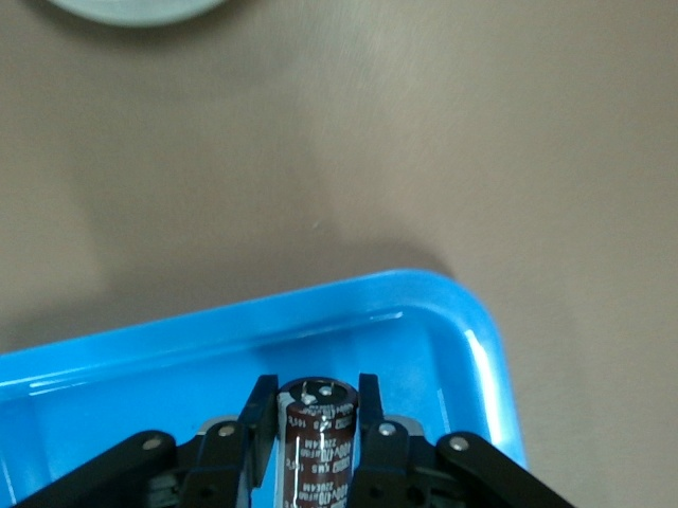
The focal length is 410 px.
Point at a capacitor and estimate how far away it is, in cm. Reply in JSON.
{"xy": [316, 406], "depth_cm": 13.4}
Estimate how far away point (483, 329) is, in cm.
14.9
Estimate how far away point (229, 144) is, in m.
0.182
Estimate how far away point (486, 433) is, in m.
0.156
